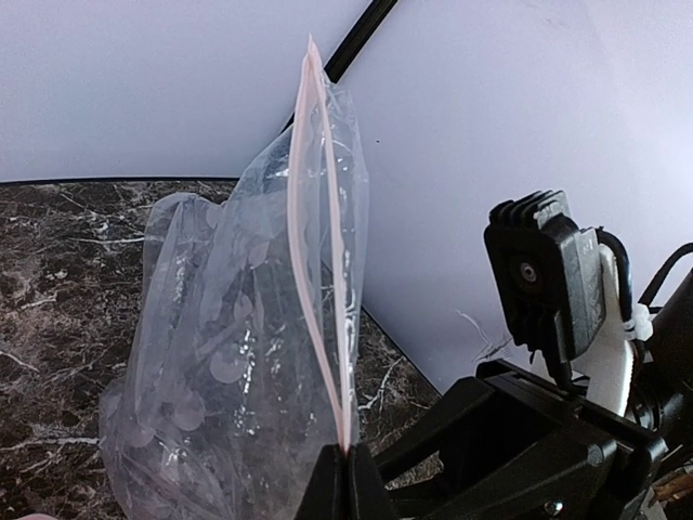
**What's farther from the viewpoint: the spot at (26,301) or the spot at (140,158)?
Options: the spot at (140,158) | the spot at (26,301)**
the spot at (140,158)

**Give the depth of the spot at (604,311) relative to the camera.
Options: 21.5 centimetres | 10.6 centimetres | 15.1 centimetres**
10.6 centimetres

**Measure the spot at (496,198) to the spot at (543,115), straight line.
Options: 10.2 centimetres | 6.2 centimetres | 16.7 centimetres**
16.7 centimetres

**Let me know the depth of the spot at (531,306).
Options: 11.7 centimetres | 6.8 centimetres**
11.7 centimetres

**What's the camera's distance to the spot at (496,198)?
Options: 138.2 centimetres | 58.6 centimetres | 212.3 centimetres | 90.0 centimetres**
58.6 centimetres

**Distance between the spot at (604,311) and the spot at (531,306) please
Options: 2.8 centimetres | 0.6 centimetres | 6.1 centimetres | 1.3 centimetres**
2.8 centimetres

